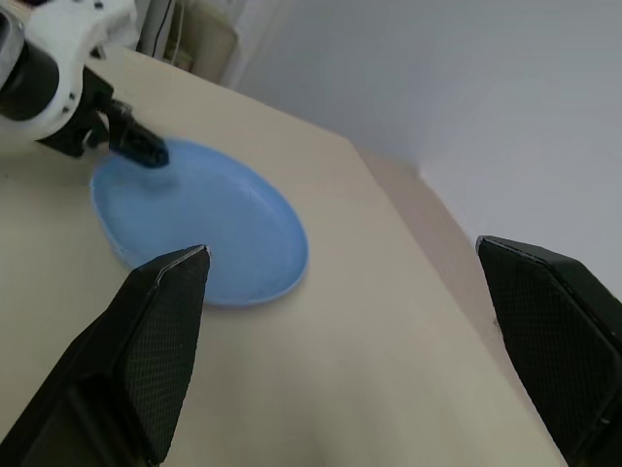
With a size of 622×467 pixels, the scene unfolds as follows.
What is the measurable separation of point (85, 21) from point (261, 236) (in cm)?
22.1

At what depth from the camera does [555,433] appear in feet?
0.23

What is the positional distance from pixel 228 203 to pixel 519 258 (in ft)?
1.12

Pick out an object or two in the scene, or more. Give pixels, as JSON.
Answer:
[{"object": "plate", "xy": [209, 229]}]

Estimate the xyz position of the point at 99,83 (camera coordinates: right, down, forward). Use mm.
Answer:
(-146, -105, 267)

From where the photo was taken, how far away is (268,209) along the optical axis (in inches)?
16.33

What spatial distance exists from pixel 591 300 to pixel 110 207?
0.30 metres

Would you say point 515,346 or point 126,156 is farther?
point 126,156

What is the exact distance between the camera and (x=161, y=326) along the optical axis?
2.72 inches

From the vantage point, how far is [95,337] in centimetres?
6.0

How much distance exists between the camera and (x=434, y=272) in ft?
1.75

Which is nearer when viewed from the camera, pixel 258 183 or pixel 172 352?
pixel 172 352

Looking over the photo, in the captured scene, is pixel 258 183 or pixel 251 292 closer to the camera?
pixel 251 292

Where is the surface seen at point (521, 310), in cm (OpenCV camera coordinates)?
(4.6, 1.7, 8.2)

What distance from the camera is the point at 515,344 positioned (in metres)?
0.09

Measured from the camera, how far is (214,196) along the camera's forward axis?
1.287 feet

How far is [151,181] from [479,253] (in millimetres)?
314

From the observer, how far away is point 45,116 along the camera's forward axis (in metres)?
0.23
